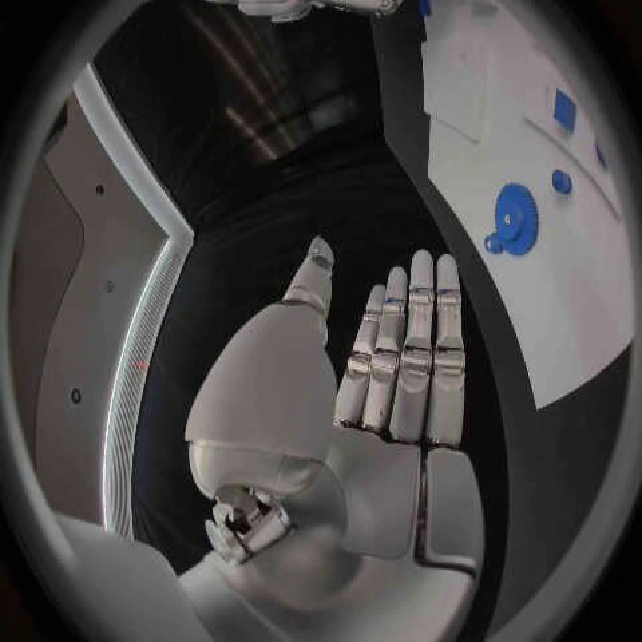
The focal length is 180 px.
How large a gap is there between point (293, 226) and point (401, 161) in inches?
31.88

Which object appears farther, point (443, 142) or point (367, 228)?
point (367, 228)

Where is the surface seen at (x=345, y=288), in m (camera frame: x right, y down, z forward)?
(0.103, -0.120, 0.803)

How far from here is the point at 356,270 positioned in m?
0.823

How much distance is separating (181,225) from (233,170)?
2.558ft

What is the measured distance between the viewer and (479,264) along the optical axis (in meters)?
0.192

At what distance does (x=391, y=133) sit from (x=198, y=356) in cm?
122.0

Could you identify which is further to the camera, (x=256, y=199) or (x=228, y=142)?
(x=256, y=199)

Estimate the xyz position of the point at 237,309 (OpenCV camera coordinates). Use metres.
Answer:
(-0.476, -0.054, 0.952)

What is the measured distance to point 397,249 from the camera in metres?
0.802

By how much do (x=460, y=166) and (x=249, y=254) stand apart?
1164mm

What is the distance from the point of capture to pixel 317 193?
114.9cm

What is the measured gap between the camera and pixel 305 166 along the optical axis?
1182 mm

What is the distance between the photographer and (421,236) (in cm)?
79.0

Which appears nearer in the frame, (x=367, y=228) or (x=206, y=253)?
(x=367, y=228)

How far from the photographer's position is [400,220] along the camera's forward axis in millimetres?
863

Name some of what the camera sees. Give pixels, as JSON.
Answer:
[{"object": "gear", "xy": [512, 216]}]

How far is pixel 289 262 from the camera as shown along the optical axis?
96.2 centimetres
